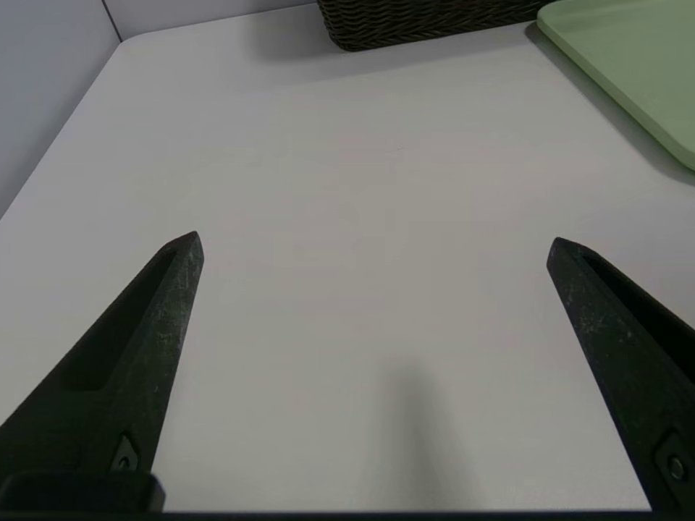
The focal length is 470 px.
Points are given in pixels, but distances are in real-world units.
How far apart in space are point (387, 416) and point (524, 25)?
1.285 feet

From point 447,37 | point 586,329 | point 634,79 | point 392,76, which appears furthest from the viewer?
point 447,37

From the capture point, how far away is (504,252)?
0.234 m

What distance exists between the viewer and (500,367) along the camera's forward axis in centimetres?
19.1

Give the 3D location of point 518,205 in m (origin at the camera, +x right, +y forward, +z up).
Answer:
(0.094, 0.257, 0.030)

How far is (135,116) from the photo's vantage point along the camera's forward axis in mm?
401

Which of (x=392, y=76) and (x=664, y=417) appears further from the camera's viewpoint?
(x=392, y=76)

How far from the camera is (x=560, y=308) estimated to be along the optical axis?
0.207 m

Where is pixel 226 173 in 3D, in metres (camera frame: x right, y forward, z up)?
(-0.083, 0.319, 0.060)

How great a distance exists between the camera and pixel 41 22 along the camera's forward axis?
411 mm

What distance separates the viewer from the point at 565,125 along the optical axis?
30.5cm

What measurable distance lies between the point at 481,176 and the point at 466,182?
1.1 centimetres

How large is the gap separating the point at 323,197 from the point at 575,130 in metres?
0.167

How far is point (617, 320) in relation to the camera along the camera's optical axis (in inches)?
3.66

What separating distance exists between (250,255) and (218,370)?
2.88 inches

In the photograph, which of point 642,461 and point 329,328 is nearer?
point 642,461

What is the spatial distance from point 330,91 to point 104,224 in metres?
0.203

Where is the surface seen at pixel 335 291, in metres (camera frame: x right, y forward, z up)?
(-0.006, 0.231, -0.015)

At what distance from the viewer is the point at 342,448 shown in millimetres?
176

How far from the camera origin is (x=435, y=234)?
250mm

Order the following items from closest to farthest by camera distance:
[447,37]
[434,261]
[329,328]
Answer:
1. [329,328]
2. [434,261]
3. [447,37]

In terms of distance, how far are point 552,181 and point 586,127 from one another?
63mm
